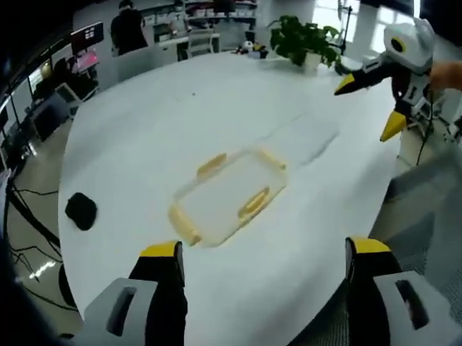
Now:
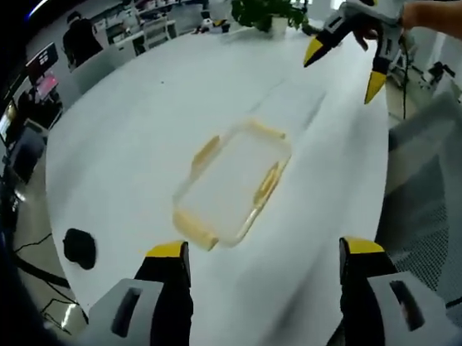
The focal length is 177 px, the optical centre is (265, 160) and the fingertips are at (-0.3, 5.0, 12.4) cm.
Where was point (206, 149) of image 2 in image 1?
[212, 162]
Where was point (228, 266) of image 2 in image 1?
[203, 263]
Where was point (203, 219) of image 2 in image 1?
[194, 219]
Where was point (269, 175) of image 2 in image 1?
[258, 196]
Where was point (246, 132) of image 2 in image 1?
[253, 156]
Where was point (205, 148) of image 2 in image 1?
[211, 161]
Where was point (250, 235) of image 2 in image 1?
[230, 241]
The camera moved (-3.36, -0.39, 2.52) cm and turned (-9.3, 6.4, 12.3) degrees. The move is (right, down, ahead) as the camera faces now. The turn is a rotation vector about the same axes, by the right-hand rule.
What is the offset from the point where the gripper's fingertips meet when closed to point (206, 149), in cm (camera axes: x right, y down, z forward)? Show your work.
Match in image 1: (212, 162)
Lens distortion: small
With the camera's turn undone = (212, 162) rotated by (9.3, -6.4, -12.3) degrees = (188, 147)
Disparity in x = 188 - 206 = -18 px
Pixels from centre = 188 - 265 = -77 px
Depth = (focal length · move right - pixels from centre · move ahead) / disparity = (177 · (-3.36) - (-77) · 2.52) / (-18) = (-594.72 - (-194.04)) / (-18) = -400.68 / (-18) = 22.3 cm
Right of the camera ≈ -7.8 cm
Down from the camera ≈ -1.5 cm
From the fingertips = (right, down, depth) - fingertips = (-7.8, -1.5, 22.3) - (-0.3, 5.0, 12.4) = (-7.5, -6.5, 9.9) cm
Between the fingers? no
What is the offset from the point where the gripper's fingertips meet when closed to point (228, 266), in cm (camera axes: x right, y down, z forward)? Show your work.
Match in image 1: (203, 263)
Lens distortion: too large to triangulate
Depth ≈ 17.0 cm
Right of the camera ≈ -4.2 cm
Down from the camera ≈ 12.0 cm
From the fingertips = (right, down, depth) - fingertips = (-4.2, 12.0, 17.0) - (-0.3, 5.0, 12.4) = (-3.9, 7.0, 4.6) cm
Between the fingers? no
